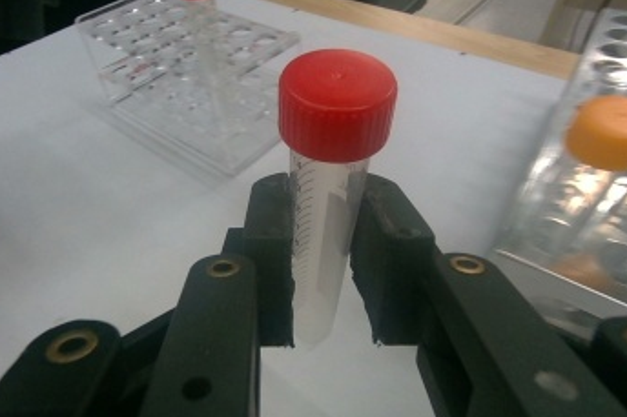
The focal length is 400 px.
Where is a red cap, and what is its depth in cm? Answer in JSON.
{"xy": [338, 82], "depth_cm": 6.4}
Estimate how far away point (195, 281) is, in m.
0.070
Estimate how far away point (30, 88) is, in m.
0.373
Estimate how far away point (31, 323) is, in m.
0.212
